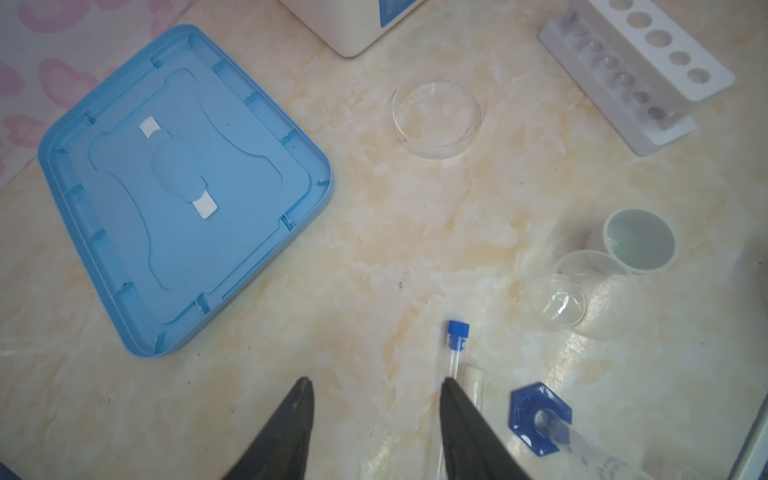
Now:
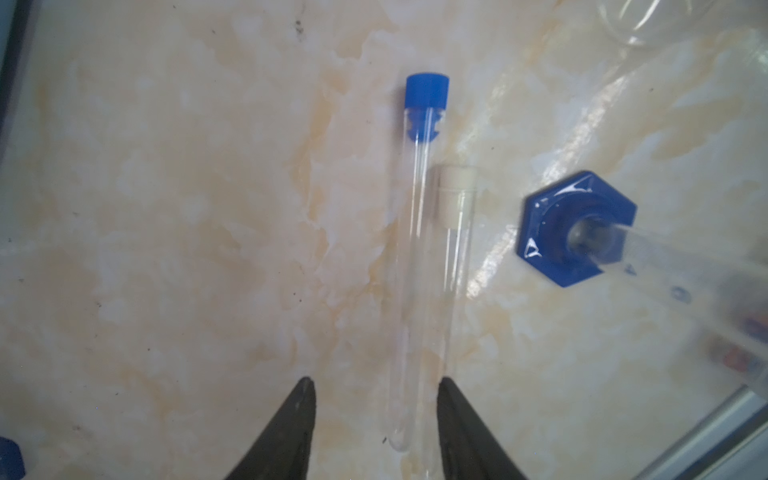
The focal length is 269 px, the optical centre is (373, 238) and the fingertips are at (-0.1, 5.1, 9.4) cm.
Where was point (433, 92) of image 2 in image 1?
[462, 330]
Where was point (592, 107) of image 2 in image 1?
[539, 350]
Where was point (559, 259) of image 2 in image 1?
[532, 434]
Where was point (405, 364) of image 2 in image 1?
out of view
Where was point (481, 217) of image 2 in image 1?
[487, 398]
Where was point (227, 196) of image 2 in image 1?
[343, 356]
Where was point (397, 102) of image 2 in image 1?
[443, 327]
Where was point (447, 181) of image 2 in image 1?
[468, 374]
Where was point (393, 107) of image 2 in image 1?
[441, 328]
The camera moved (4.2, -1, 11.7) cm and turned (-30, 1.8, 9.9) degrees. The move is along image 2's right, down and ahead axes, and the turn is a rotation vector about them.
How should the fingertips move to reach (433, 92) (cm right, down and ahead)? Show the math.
In image 1: (462, 330)
Lens distortion: small, but non-square pixels can throw off triangulation
Estimated depth ≈ 9.3 cm
Right of the camera ≈ 2.1 cm
Down from the camera ≈ -4.8 cm
From the fingertips = (right, down, depth) − fingertips = (2.1, -4.8, 9.3) − (-0.1, 5.1, 9.4) = (2.2, -9.9, -0.1) cm
If I closed now, would that point be between the fingertips? no
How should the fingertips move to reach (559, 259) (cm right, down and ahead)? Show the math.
In image 1: (532, 434)
Lens distortion: small, but non-square pixels can throw off triangulation
Estimated depth ≈ 10.8 cm
Right of the camera = (x − centre x) × depth ÷ focal length = (559 − 373) × 10.8 ÷ 269 = 7.5 cm
Down from the camera = (y − centre y) × depth ÷ focal length = (259 − 238) × 10.8 ÷ 269 = 0.8 cm
From the fingertips = (right, down, depth) − fingertips = (7.5, 0.8, 10.8) − (-0.1, 5.1, 9.4) = (7.6, -4.3, 1.4) cm
If I closed now, would that point be between the fingertips? no
